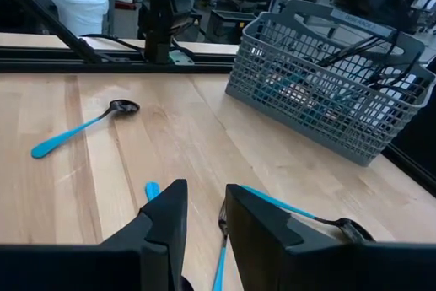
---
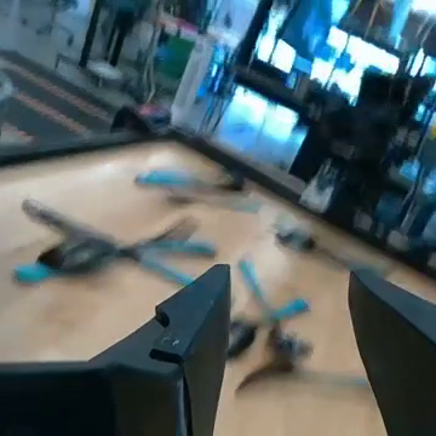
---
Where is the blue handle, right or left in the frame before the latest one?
left

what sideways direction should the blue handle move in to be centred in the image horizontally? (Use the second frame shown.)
right

